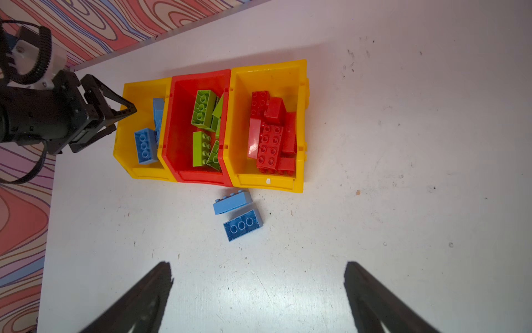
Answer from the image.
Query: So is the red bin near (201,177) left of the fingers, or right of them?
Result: left
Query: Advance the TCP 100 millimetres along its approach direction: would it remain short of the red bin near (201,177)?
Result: yes
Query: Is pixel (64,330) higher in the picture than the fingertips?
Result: no
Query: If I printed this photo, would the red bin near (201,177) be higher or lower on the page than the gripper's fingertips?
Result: higher
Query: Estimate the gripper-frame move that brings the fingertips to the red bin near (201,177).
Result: left 97 millimetres / down 85 millimetres / forward 237 millimetres
